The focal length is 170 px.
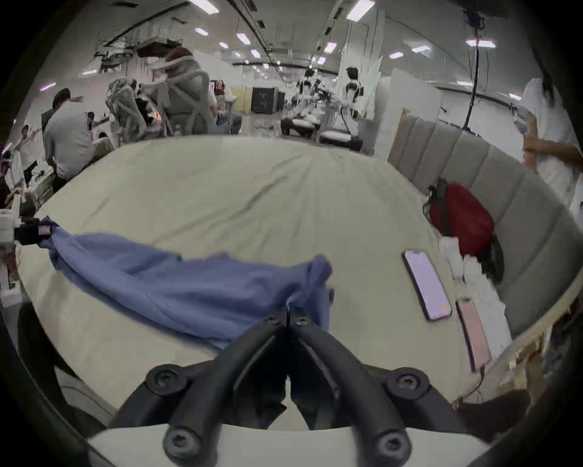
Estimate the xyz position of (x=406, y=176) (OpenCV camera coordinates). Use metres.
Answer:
(0.593, -0.296, 0.737)

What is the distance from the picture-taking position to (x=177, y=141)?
0.77 metres

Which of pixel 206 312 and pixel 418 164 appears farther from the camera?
pixel 418 164

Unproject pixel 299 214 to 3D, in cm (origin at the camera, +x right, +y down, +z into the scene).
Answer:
(1.6, -4.0, 36.6)

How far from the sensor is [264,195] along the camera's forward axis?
1.333 ft

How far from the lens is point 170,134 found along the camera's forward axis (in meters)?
0.94

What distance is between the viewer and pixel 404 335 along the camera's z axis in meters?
0.19

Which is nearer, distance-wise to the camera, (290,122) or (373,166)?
(373,166)

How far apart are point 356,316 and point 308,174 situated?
448mm

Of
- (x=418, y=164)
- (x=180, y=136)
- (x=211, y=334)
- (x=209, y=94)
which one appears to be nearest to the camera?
(x=211, y=334)

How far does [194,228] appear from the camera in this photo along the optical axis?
0.956 feet

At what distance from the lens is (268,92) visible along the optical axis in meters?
5.24

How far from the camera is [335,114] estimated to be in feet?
9.41

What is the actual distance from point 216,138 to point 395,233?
0.96m

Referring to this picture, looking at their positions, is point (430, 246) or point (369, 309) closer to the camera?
point (369, 309)

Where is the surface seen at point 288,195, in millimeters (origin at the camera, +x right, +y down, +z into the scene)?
(-7, -94, 419)

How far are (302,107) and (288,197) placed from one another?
3492mm

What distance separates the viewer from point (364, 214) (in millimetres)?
408

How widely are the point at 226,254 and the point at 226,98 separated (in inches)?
52.80

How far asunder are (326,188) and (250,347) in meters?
0.47

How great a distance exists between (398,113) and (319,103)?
5.267 feet

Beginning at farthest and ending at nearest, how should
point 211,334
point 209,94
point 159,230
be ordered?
1. point 209,94
2. point 159,230
3. point 211,334

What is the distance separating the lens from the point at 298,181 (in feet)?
1.60
